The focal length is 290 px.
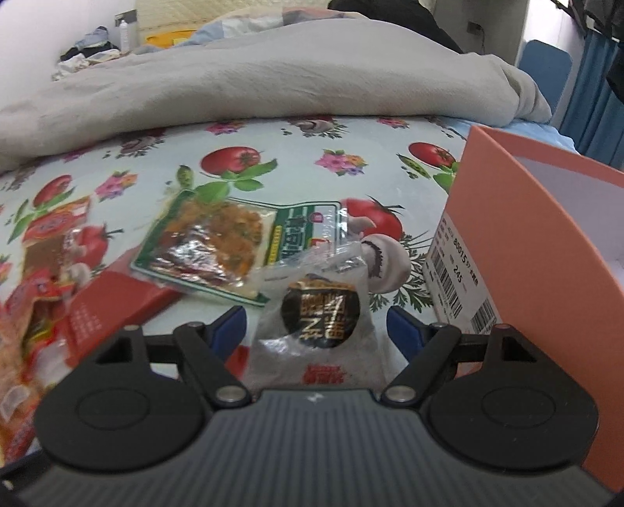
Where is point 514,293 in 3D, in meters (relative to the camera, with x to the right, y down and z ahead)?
(0.085, 0.023, 0.103)

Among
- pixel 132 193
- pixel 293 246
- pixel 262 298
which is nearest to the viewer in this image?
pixel 262 298

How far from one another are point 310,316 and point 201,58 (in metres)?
0.485

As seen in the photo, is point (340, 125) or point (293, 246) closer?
point (293, 246)

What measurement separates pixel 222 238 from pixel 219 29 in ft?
2.493

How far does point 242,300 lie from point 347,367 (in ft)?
0.267

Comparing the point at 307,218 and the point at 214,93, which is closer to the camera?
the point at 307,218

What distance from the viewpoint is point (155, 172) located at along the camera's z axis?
0.284m

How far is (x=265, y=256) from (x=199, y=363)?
14.3cm

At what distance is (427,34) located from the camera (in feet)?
2.474

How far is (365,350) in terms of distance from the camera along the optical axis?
15.0cm

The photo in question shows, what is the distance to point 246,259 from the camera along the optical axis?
202 mm

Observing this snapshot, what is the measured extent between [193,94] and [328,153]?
0.210 metres

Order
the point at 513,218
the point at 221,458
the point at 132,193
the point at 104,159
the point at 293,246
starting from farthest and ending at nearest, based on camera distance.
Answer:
the point at 104,159 → the point at 132,193 → the point at 293,246 → the point at 513,218 → the point at 221,458

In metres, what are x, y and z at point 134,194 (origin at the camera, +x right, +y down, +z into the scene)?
(-0.188, -0.048, 0.253)

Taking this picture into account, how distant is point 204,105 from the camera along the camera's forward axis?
0.355m

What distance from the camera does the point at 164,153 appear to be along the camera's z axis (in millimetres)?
315

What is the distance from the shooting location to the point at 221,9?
3.883ft

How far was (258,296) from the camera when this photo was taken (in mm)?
185

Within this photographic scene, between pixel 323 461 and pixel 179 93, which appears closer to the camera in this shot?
pixel 323 461

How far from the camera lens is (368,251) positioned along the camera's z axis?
223 mm

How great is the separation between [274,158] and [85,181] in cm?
24.6

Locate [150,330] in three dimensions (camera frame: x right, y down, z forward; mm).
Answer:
(-107, 58, 158)
